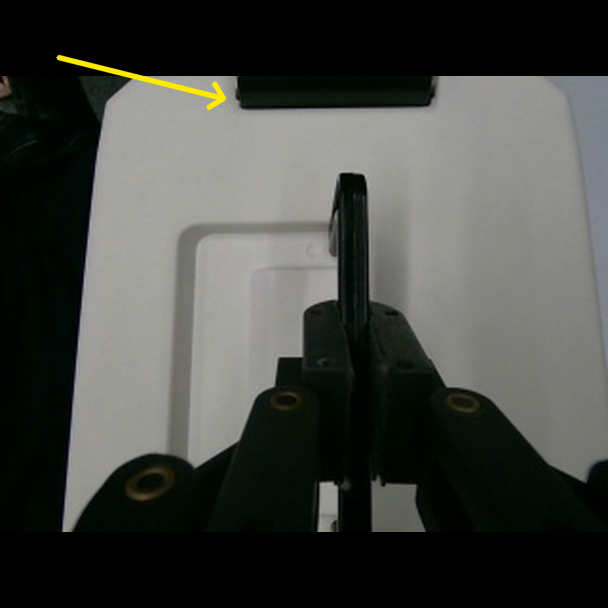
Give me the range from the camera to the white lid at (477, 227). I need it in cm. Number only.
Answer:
14.2
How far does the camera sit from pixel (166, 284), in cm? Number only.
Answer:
14.4
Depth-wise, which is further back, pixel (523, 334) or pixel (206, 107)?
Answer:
pixel (206, 107)
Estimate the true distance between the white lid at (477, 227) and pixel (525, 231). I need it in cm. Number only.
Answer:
1.6
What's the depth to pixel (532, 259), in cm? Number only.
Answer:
13.8
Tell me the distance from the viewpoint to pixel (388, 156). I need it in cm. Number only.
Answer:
15.0
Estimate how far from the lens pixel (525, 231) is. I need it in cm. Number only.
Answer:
14.1
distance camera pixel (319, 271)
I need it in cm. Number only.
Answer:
14.2
